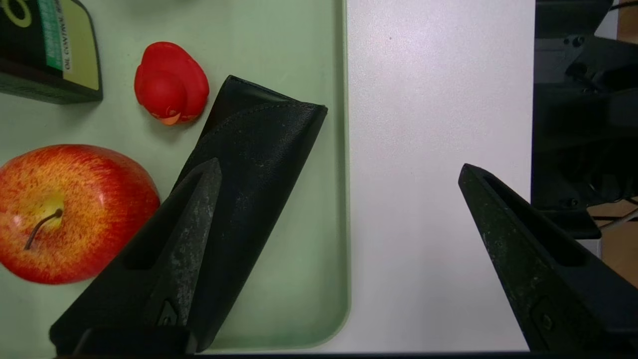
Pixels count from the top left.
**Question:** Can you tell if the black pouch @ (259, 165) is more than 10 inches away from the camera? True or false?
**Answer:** false

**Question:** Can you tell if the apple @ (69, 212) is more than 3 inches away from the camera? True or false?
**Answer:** true

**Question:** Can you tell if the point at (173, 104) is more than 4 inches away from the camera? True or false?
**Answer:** true

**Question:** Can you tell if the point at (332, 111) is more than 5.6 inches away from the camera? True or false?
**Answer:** true

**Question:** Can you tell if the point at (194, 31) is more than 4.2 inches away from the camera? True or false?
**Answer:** true

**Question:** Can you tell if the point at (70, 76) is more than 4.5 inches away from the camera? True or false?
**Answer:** true

